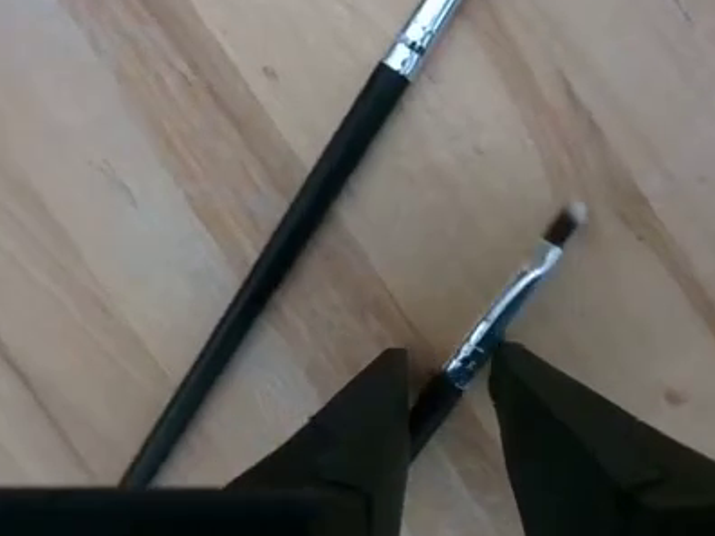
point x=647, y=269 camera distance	3.6 in
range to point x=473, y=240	3.7 in
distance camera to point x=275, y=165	3.9 in
